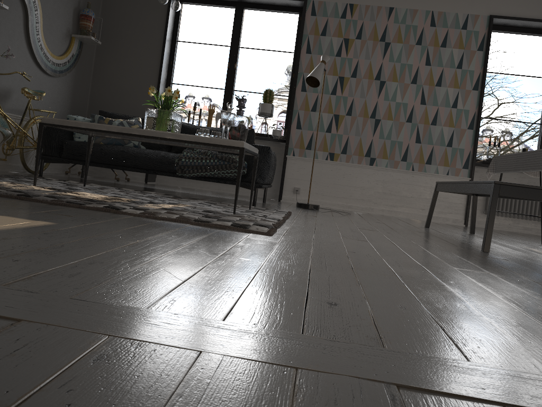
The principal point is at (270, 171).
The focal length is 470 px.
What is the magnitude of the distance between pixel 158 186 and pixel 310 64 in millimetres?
2478

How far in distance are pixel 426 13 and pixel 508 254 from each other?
385 cm

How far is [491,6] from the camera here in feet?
19.0

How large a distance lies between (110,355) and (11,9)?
4945 mm

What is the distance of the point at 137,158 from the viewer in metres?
4.46

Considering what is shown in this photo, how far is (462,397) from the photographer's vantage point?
28.3 inches

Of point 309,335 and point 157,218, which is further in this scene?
point 157,218

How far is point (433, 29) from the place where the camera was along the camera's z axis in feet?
19.3

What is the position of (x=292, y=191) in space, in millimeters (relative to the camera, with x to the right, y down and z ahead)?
(275, 251, 6004)

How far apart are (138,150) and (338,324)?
3.89 metres

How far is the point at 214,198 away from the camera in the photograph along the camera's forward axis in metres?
4.77

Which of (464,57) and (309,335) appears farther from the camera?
(464,57)

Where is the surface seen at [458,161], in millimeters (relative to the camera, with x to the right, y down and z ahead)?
(2324, -118, 5801)

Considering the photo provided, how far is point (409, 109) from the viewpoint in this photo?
19.3 ft

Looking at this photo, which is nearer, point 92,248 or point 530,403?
point 530,403

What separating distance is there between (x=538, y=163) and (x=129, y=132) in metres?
3.11

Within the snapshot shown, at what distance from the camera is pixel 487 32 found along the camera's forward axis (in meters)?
5.80

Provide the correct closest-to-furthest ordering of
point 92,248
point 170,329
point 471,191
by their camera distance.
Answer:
point 170,329
point 92,248
point 471,191

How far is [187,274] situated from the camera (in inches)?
50.8

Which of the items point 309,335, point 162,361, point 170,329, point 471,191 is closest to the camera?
point 162,361

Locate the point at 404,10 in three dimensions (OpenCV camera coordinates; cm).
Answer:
(168, -203, 592)

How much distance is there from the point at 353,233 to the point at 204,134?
1.31 m

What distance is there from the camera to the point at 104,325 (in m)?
0.82
